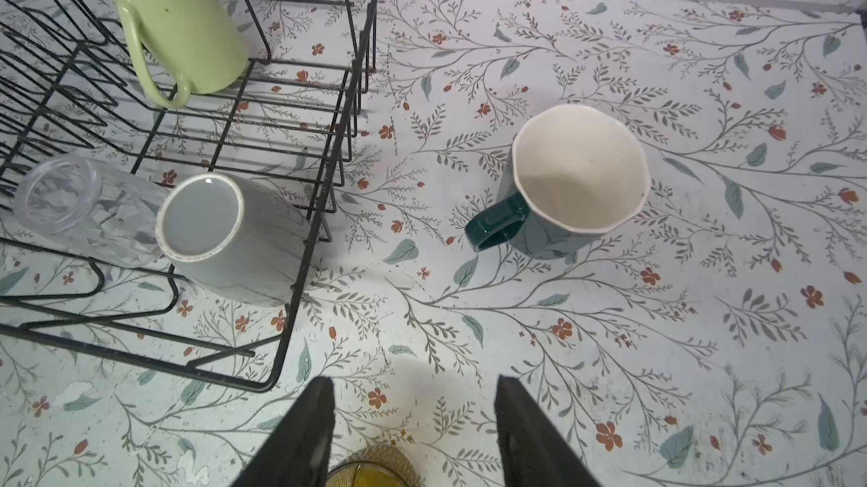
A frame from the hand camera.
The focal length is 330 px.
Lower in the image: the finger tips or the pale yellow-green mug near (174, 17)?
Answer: In the image, the finger tips appear lower than the pale yellow-green mug near (174, 17).
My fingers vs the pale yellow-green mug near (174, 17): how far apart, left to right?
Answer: From here, 20.7 centimetres left.
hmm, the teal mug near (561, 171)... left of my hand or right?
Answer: The answer is right.
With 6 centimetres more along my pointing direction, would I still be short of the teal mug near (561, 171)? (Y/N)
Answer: Y
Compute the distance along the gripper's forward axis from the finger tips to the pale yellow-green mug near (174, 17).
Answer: The pale yellow-green mug near (174, 17) is 26.8 centimetres ahead.
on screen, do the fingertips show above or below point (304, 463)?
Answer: In the photo, the fingertips are above point (304, 463).
